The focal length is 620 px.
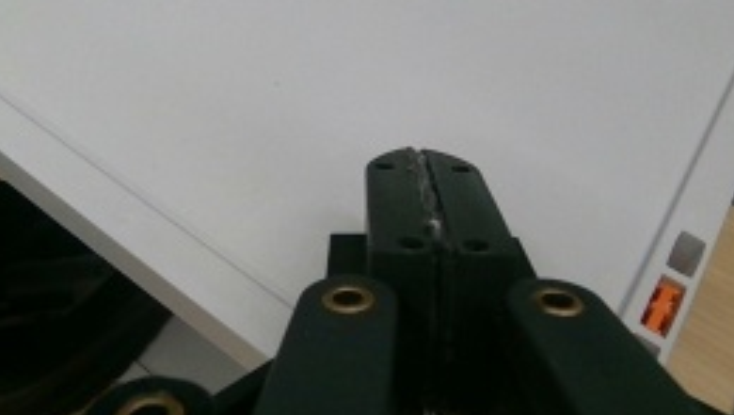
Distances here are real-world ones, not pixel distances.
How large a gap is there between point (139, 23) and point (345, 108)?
0.06 meters

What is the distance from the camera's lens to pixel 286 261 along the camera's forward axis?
0.10 meters

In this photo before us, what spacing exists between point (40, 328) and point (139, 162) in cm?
13.2

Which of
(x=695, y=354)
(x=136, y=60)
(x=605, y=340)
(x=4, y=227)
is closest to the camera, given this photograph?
(x=605, y=340)

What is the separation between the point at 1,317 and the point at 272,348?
0.15 m

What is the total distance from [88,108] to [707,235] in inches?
4.99

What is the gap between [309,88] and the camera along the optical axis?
0.450ft

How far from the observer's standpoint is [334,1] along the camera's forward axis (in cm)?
15.6

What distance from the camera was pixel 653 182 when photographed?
0.13m

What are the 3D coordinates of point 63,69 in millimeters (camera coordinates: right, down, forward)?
(-67, -30, 133)

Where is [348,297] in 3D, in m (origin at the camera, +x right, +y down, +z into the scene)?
(-0.002, 0.010, 0.071)

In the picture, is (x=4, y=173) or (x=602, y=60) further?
(x=602, y=60)

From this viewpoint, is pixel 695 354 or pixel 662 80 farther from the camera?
pixel 695 354

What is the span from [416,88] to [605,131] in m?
0.04

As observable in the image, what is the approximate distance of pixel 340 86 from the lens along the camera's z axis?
5.45 inches

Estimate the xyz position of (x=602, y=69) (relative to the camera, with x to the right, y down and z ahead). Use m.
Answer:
(0.058, -0.034, 0.148)

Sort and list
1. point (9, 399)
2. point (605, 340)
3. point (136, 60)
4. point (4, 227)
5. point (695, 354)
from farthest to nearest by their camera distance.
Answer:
point (695, 354) > point (9, 399) > point (4, 227) > point (136, 60) > point (605, 340)

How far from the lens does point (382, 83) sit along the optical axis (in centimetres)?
14.0

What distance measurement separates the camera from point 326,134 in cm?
12.6

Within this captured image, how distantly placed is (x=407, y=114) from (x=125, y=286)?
0.16 metres

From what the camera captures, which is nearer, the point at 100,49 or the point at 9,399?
the point at 100,49

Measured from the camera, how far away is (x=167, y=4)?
5.89 inches

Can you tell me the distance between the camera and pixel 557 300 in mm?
72
